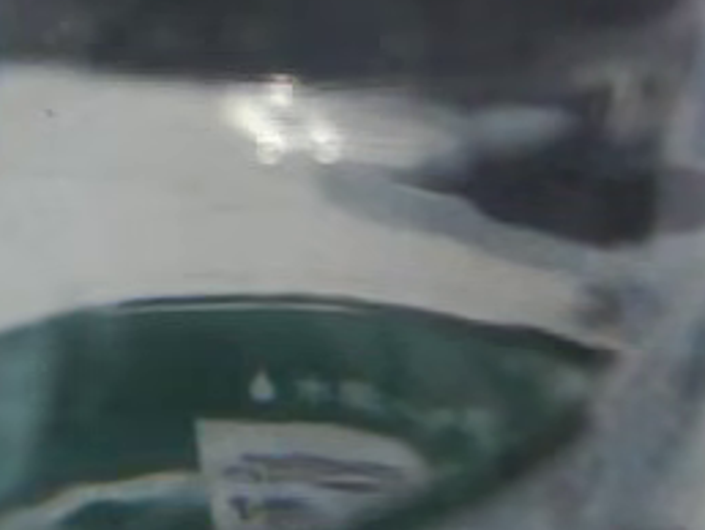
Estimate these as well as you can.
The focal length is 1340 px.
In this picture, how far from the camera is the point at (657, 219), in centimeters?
25.9
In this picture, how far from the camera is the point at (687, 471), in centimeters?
21.8
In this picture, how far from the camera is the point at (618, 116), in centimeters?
27.9
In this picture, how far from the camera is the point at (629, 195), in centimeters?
26.3
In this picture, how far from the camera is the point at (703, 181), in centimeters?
26.6
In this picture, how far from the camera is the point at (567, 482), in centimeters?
9.9
